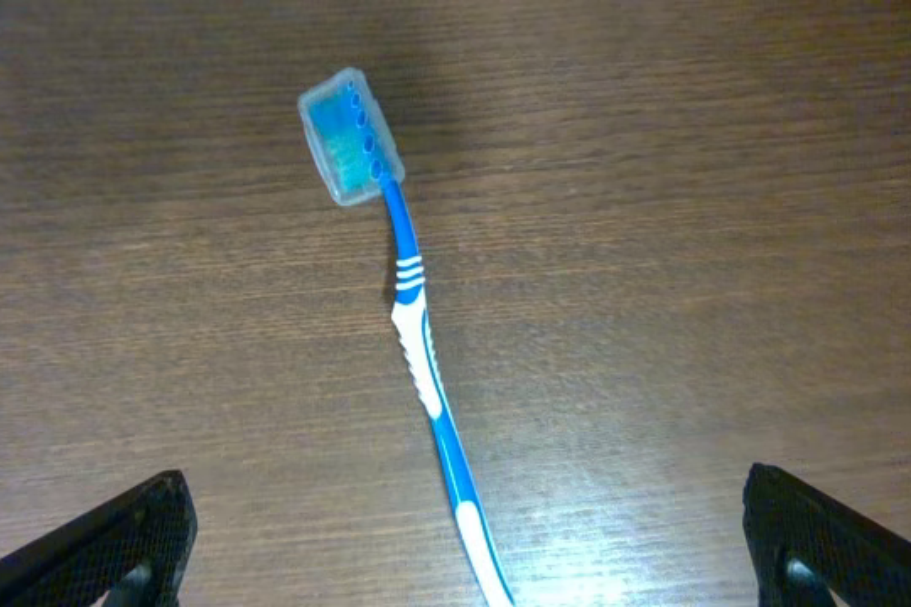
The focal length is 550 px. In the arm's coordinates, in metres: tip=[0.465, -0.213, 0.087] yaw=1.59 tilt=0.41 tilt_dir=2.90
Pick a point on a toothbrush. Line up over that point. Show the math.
Toothbrush: pixel (351, 144)
Going straight down, the gripper lands at: (426, 403)
Gap right in the image ≈ -0.022 m
Gap up in the image ≈ 0.080 m
Image right, in the arm's axes = (cos(yaw), sin(yaw)) = (cos(1.59), sin(1.59)) = (-0.019, 1.000)
Image up, in the arm's axes = (-sin(yaw), cos(yaw)) = (-1.000, -0.019)
Move = gap right × image right + gap up × image up = -0.022 × (-0.019, 1.000) + 0.080 × (-1.000, -0.019) = (-0.080, -0.024) m
Target = tip + move = (0.465, -0.213) + (-0.080, -0.024) = (0.385, -0.237) m
Length of the move = √((-0.080)² + (-0.024)²) = 0.084 m
Already lined up (within 0.02 m)? 0.084 ≥ 0.02, so no
